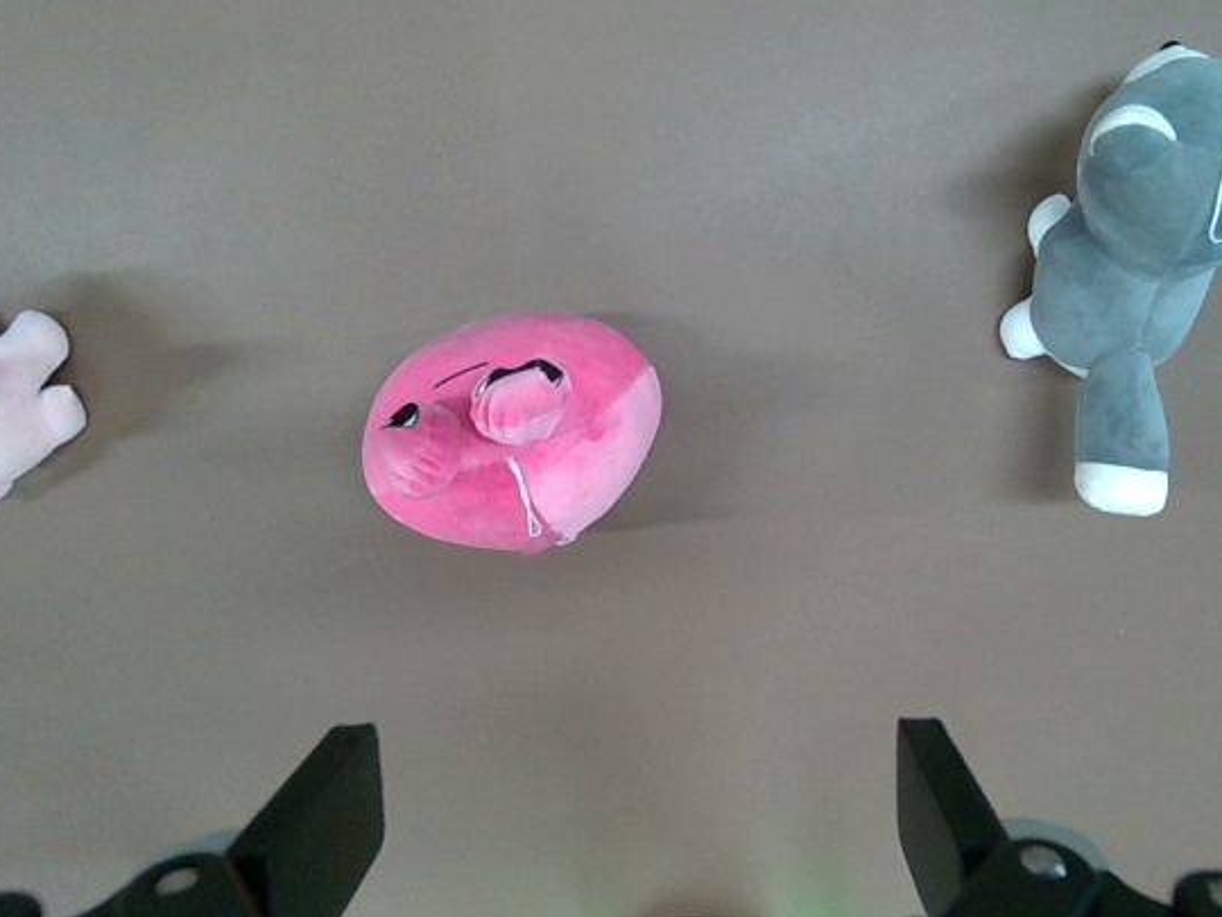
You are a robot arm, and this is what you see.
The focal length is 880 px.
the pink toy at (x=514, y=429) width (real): 16.5 centimetres
